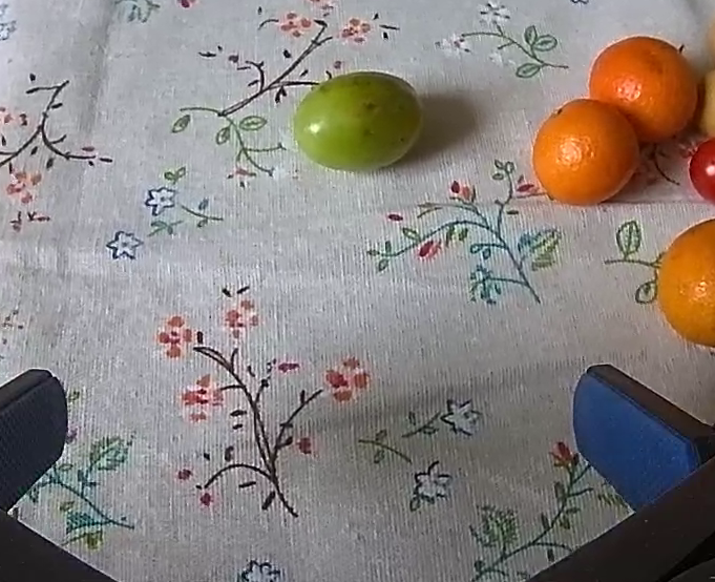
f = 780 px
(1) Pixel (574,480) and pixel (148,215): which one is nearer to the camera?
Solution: pixel (574,480)
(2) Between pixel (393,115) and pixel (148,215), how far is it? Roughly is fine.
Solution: 74 mm
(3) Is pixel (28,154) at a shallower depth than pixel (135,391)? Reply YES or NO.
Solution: NO
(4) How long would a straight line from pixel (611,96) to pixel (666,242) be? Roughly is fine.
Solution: 44 mm
